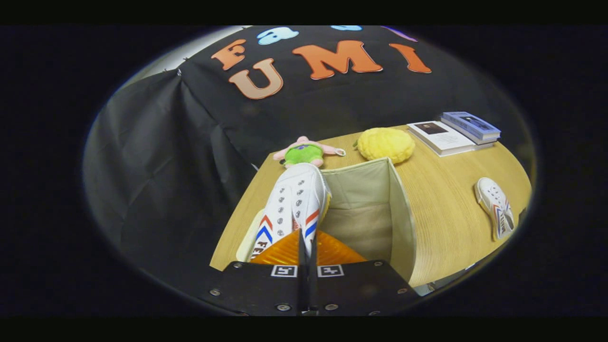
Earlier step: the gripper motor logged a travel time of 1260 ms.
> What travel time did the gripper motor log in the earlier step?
1260 ms
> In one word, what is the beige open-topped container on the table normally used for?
Storage
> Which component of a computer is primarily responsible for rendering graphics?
The graphics processing unit (GPU)
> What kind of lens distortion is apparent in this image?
Strong fisheye distortion
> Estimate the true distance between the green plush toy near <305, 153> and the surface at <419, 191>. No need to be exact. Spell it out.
thirty-five centimetres
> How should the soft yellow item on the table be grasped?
Gently, without squeezing it hard
